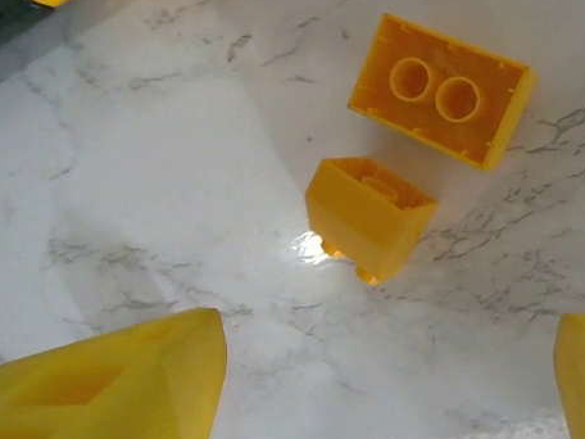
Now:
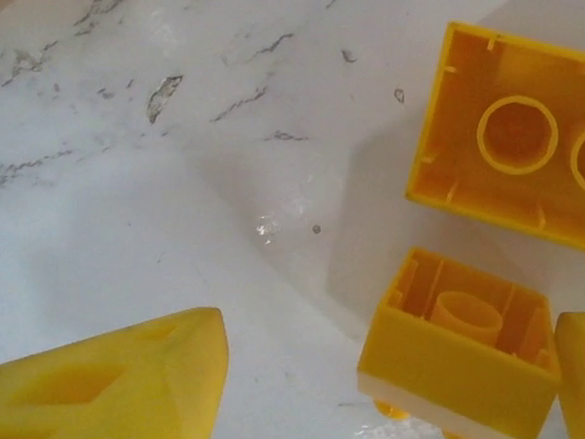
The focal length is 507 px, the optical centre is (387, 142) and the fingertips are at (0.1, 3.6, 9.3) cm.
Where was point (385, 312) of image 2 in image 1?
[324, 164]
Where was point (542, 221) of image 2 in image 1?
[415, 128]
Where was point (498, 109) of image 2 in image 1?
[403, 64]
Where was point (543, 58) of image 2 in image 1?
[429, 37]
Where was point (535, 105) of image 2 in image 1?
[421, 64]
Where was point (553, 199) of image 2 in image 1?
[427, 119]
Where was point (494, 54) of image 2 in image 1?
[405, 33]
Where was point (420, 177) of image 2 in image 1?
[356, 97]
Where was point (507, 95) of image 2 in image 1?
[408, 56]
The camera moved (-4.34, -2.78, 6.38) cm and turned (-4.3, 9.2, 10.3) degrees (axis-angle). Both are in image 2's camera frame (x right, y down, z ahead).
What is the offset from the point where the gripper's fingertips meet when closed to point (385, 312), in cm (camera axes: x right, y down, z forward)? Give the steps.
Same point in image 1: (324, 164)
Lens distortion: small
Without the rotation = (324, 164) rotated by (4.3, -9.2, -10.3) degrees = (241, 145)
Parallax in y = 145 - 312 = -167 px
Pixels from centre = 145 - 142 = 3 px
Depth = (focal length · move down - pixels from centre · move ahead) / parallax = (507 · (-2.78) - 3 · 6.38) / (-167) = (-1409.46 - 19.14) / (-167) = -1428.6 / (-167) = 8.6 cm
Right of the camera = (x - centre x) · depth / focal length = (385 - 387) · 8.6 / 507 = 0.0 cm
Down from the camera = (y - centre y) · depth / focal length = (312 - 142) · 8.6 / 507 = 2.9 cm
From the fingertips = (right, down, depth) - fingertips = (0.0, 2.9, 8.6) - (0.1, 3.6, 9.3) = (-0.1, -0.7, -0.7) cm
If I closed now, would that point be between the fingertips? yes
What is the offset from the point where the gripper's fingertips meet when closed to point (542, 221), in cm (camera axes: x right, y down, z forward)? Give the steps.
Same point in image 1: (415, 128)
Lens distortion: small
Without the rotation = (415, 128) rotated by (4.3, -9.2, -10.3) degrees = (327, 92)
Parallax in x = 327 - 542 = -215 px
Pixels from centre = 327 - 387 = -60 px
Depth = (focal length · move right - pixels from centre · move ahead) / parallax = (507 · (-4.34) - (-60) · 6.38) / (-215) = (-2200.38 - (-382.8)) / (-215) = -1817.58 / (-215) = 8.5 cm
Right of the camera = (x - centre x) · depth / focal length = (542 - 387) · 8.5 / 507 = 2.6 cm
Down from the camera = (y - centre y) · depth / focal length = (221 - 142) · 8.5 / 507 = 1.3 cm
From the fingertips = (right, down, depth) - fingertips = (2.6, 1.3, 8.5) - (0.1, 3.6, 9.3) = (2.5, -2.3, -0.8) cm
If I closed now, would that point be between the fingertips? no
